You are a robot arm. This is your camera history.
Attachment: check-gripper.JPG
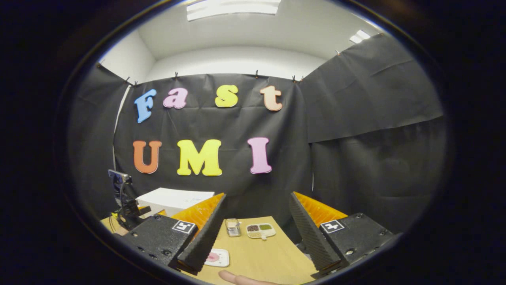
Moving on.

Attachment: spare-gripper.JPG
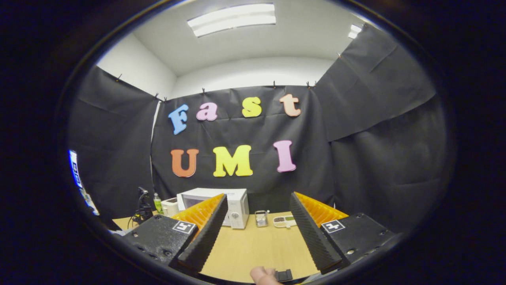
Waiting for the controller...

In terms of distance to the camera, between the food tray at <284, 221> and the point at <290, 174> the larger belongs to the point at <290, 174>.
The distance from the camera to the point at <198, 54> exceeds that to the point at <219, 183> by 0.52 metres.
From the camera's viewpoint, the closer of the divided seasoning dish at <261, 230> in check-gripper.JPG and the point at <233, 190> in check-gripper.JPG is the divided seasoning dish at <261, 230> in check-gripper.JPG.
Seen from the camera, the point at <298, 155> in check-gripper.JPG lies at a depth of 0.99 metres.
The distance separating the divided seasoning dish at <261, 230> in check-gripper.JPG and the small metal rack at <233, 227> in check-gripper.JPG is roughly 0.17 metres.
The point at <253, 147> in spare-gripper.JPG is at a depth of 1.10 metres.
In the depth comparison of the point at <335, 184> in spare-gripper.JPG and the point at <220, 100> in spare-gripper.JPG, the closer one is the point at <335, 184> in spare-gripper.JPG.
